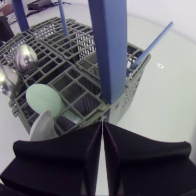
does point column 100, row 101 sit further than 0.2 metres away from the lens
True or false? false
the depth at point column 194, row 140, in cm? Around 17.7 centimetres.
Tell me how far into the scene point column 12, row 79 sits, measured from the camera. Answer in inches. The depth is 4.0 inches.
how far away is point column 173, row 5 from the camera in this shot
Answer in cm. Estimated at 31.6 centimetres.
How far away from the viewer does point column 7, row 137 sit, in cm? 20.1 centimetres.
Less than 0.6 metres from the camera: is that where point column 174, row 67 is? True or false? true
